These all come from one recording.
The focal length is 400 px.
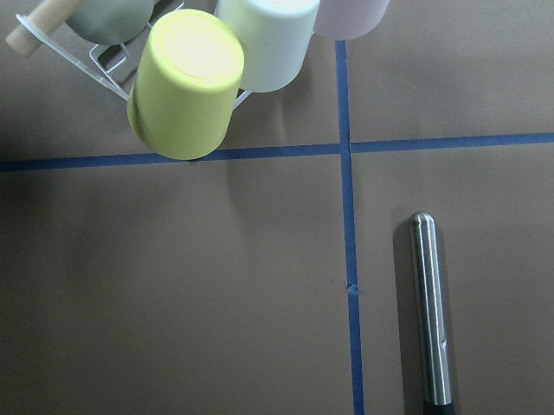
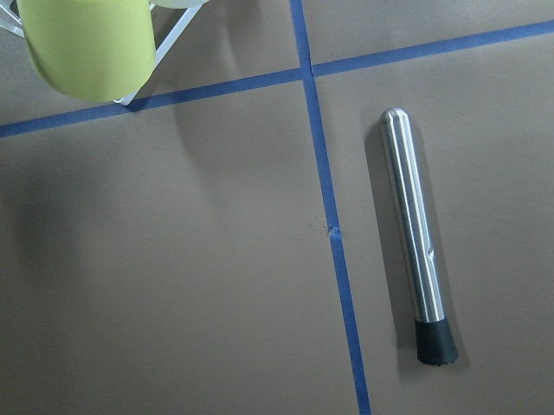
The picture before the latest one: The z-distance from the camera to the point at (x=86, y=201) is thirty-nine centimetres.
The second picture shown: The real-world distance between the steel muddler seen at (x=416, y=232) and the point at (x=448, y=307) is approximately eight centimetres.
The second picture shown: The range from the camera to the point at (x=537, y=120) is thirty-three centimetres.
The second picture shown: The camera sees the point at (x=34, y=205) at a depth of thirty-five centimetres.
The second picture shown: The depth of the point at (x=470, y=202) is thirty-three centimetres.
